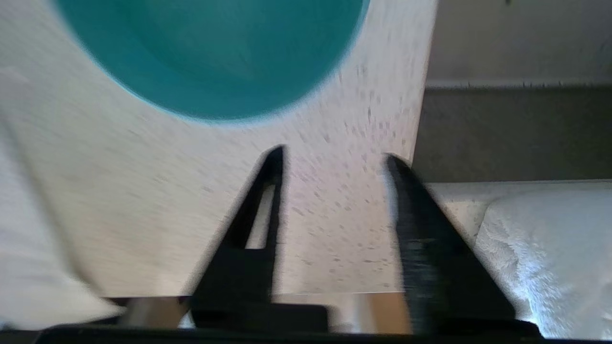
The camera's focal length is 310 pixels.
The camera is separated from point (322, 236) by 23.7 centimetres.
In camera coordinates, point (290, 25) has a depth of 16.0 centimetres.
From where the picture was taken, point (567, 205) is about 20.2 centimetres away.
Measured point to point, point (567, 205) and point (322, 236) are 16.5 centimetres apart.
